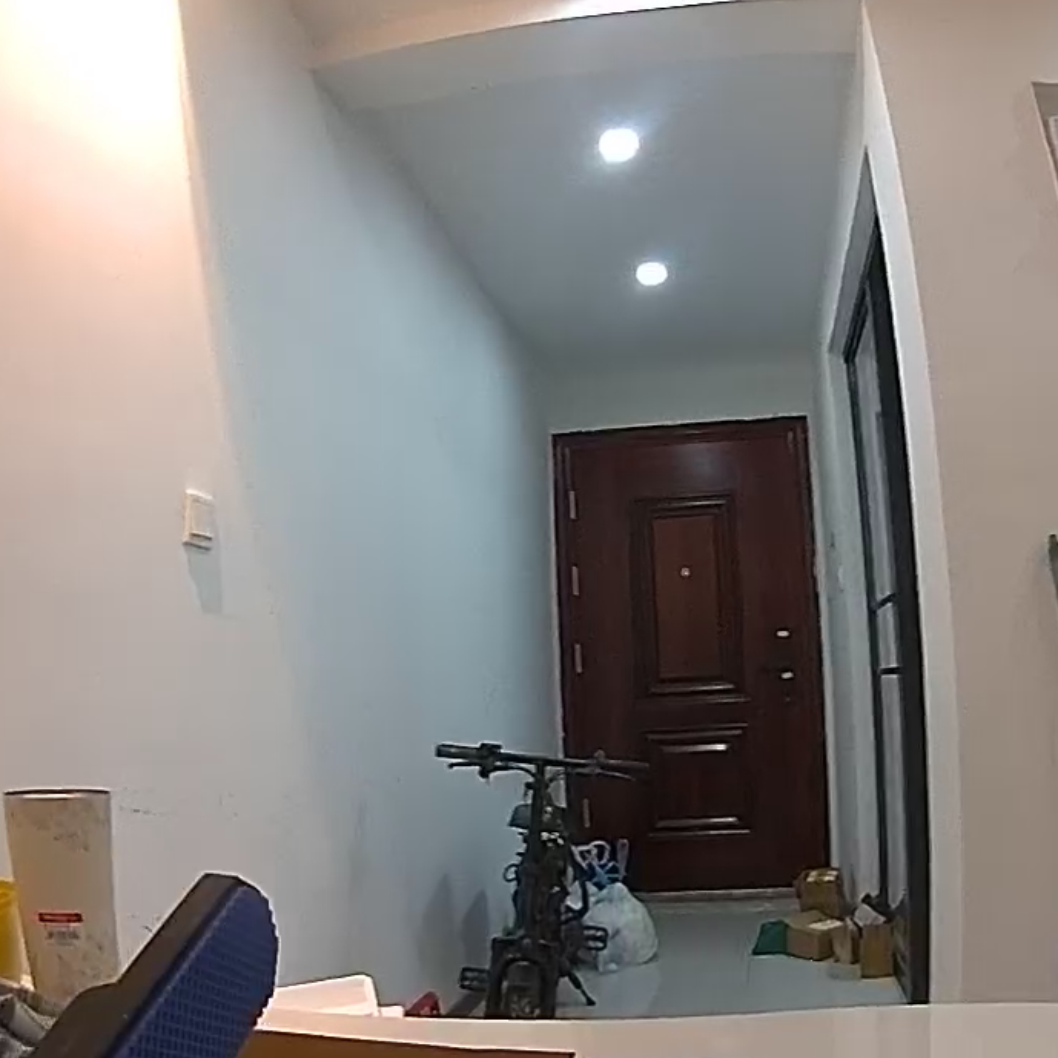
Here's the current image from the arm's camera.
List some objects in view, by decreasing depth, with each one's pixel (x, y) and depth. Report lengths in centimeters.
1. brown wooden door: [688, 619]; 430.5 cm
2. cardboard box: [819, 891]; 338.5 cm
3. cardboard box: [813, 937]; 308.4 cm
4. white plastic bag: [628, 926]; 296.8 cm
5. cardboard box: [874, 940]; 287.3 cm
6. black bicycle: [524, 972]; 195.9 cm
7. white light switch: [198, 507]; 145.8 cm
8. white cylindrical container: [59, 842]; 51.7 cm

